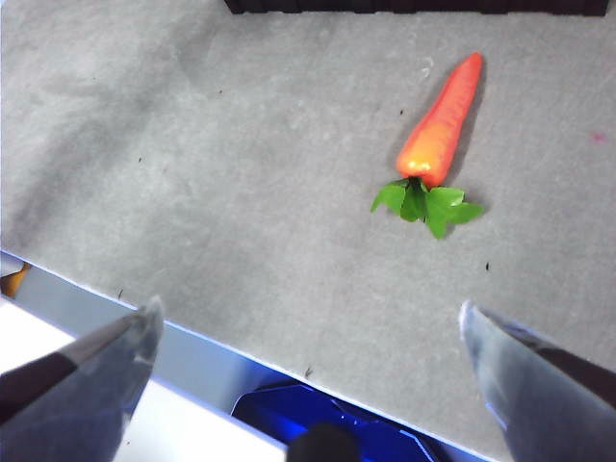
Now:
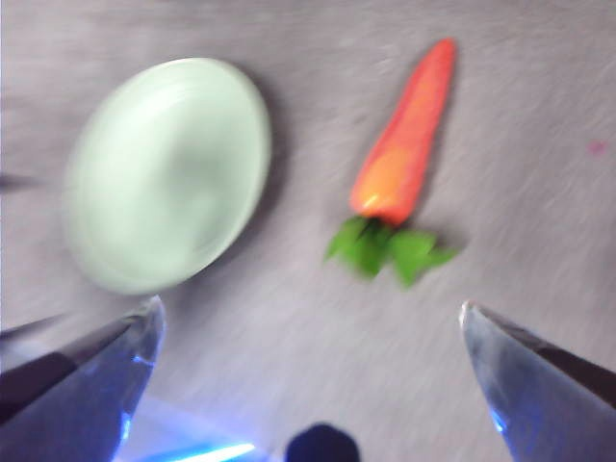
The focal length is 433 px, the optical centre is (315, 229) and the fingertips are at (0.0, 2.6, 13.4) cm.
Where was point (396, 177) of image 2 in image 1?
[434, 148]
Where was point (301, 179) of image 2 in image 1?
[350, 155]
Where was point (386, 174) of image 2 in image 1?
[426, 145]
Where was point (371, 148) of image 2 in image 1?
[411, 132]
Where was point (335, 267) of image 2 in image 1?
[377, 221]
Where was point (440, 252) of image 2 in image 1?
[471, 206]
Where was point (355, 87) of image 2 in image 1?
[398, 87]
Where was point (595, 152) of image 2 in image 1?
[596, 141]
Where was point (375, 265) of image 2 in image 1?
[415, 213]
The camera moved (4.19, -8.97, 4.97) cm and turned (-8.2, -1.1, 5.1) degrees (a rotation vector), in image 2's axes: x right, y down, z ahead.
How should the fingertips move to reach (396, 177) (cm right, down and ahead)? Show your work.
Same point in image 1: (434, 148)
Lens distortion: small
With the camera's turn undone = (434, 148) rotated by (8.2, 1.1, -5.1) degrees = (437, 70)
Disparity in y = 70 - 177 = -107 px
Pixels from centre = 70 - 229 = -159 px
Depth = (focal length · move down - pixels from centre · move ahead) / disparity = (433 · (-8.97) - (-159) · 4.97) / (-107) = (-3884.01 - (-790.23)) / (-107) = -3093.78 / (-107) = 28.9 cm
Right of the camera = (x - centre x) · depth / focal length = (396 - 315) · 28.9 / 433 = 5.4 cm
Down from the camera = (y - centre y) · depth / focal length = (177 - 229) · 28.9 / 433 = -3.5 cm
Offset = (right, down, depth) - fingertips = (5.4, -3.5, 28.9) - (0.0, 2.6, 13.4) = (5.4, -6.1, 15.5) cm
Between the fingers? no
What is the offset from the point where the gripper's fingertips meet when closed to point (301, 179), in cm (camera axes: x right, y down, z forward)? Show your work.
Same point in image 1: (350, 155)
Lens distortion: small
With the camera's turn undone = (350, 155) rotated by (8.2, 1.1, -5.1) degrees = (350, 86)
Disparity in y = 86 - 179 = -93 px
Pixels from centre = 86 - 229 = -143 px
Depth = (focal length · move down - pixels from centre · move ahead) / disparity = (433 · (-8.97) - (-143) · 4.97) / (-93) = (-3884.01 - (-710.71)) / (-93) = -3173.3 / (-93) = 34.1 cm
Right of the camera = (x - centre x) · depth / focal length = (301 - 315) · 34.1 / 433 = -1.1 cm
Down from the camera = (y - centre y) · depth / focal length = (179 - 229) · 34.1 / 433 = -3.9 cm
Offset = (right, down, depth) - fingertips = (-1.1, -3.9, 34.1) - (0.0, 2.6, 13.4) = (-1.1, -6.5, 20.7) cm
Between the fingers? no
